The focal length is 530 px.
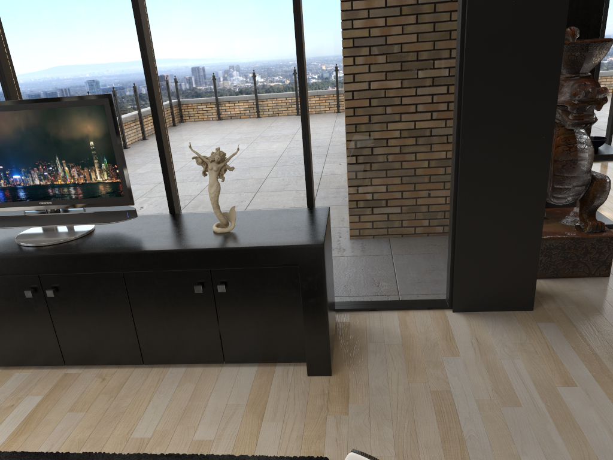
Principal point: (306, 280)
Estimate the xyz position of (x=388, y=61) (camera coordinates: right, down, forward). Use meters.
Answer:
(0.45, -1.19, 2.86)

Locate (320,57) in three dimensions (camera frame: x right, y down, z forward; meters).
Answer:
(0.08, -1.21, 2.88)

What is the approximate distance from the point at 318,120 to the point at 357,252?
84cm

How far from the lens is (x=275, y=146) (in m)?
3.10

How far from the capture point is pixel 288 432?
239cm

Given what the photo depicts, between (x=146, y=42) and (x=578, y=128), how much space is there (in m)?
2.68

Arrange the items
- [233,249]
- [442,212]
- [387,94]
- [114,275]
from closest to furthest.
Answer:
[233,249], [114,275], [387,94], [442,212]

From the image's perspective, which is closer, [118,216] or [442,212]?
[118,216]

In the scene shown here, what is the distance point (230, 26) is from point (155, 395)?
2002 mm

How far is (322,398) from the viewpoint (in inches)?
103

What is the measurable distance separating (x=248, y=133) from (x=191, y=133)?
0.34m

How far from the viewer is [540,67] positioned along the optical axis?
272cm

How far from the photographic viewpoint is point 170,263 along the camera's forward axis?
2.59 m

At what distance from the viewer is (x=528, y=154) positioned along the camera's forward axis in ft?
9.51

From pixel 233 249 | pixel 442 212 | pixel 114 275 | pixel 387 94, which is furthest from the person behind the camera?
pixel 442 212

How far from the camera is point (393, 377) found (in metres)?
2.73

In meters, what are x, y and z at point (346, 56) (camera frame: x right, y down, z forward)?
(0.22, -1.22, 2.87)

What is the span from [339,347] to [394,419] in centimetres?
69

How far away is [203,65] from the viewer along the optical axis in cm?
295

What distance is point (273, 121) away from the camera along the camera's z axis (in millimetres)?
3039

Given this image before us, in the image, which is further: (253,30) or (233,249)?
(253,30)

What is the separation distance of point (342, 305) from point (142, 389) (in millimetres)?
1362

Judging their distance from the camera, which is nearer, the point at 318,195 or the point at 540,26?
the point at 540,26
